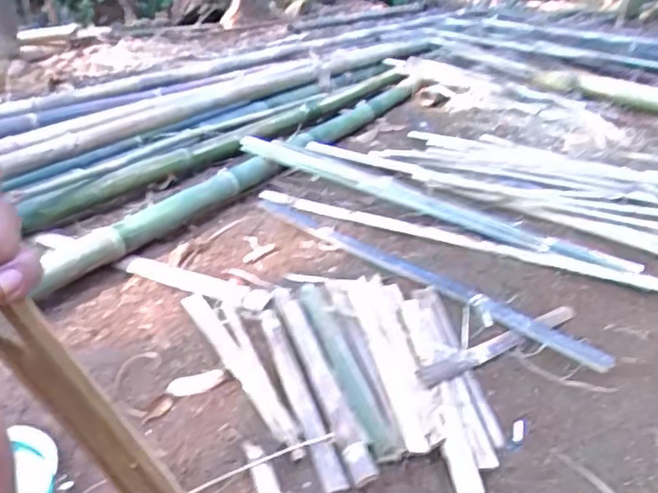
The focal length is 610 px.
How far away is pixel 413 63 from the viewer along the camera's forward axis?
2496 millimetres

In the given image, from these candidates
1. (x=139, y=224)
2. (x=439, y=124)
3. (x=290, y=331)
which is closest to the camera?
(x=290, y=331)

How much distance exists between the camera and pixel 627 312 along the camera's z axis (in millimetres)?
1148

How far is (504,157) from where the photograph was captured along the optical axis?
5.767 ft

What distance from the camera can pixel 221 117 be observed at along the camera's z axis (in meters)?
1.977

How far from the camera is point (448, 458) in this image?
821 millimetres

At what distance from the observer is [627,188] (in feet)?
5.429

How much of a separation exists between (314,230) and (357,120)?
81.4 cm

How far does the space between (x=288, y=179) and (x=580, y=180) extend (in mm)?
789

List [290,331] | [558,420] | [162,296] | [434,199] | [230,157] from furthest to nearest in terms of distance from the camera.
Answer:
[230,157]
[434,199]
[162,296]
[290,331]
[558,420]

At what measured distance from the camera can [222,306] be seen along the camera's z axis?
1.112 metres

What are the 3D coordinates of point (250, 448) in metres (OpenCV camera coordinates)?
(-0.105, 0.269, 0.814)

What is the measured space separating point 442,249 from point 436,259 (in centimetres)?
5.1

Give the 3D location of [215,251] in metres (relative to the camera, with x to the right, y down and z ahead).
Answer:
(-0.243, 0.011, 1.312)

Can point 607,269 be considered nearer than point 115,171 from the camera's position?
Yes

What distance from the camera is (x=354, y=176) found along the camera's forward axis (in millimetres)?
1628

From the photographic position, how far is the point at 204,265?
1.251 metres

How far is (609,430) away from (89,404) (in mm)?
804

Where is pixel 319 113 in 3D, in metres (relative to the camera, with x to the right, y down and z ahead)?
(-0.033, -0.460, 2.117)

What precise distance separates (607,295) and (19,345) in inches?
45.99

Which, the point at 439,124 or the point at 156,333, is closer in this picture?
the point at 156,333

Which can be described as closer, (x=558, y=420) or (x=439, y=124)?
(x=558, y=420)

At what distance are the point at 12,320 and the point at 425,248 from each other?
1137mm
